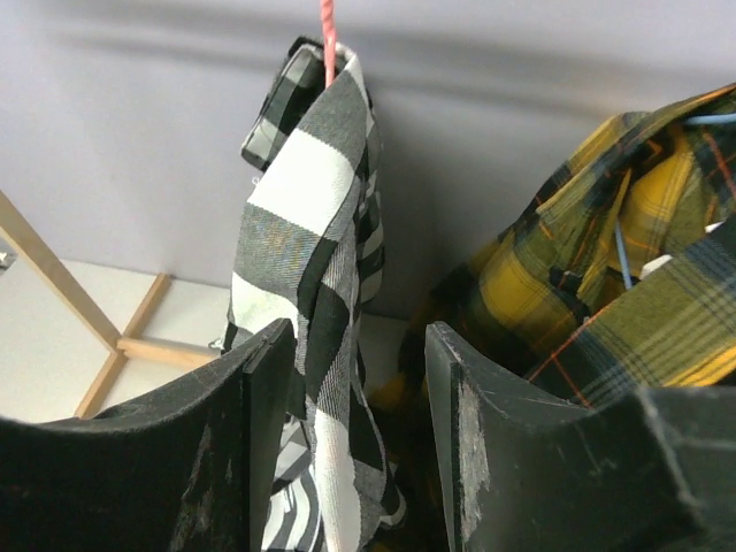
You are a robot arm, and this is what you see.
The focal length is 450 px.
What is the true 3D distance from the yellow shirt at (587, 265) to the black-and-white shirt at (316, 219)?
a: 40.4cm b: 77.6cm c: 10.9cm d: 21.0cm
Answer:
d
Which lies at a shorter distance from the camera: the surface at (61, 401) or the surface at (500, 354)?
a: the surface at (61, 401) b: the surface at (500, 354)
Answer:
b
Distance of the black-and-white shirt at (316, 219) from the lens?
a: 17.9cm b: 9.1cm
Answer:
a
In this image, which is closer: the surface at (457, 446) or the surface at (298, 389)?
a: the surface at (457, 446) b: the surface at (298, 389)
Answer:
a
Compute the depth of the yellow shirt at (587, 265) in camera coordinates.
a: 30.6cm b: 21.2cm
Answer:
a
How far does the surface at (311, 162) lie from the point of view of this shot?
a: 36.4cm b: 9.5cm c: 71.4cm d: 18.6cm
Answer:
d
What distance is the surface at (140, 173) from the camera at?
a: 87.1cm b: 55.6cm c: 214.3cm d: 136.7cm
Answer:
b
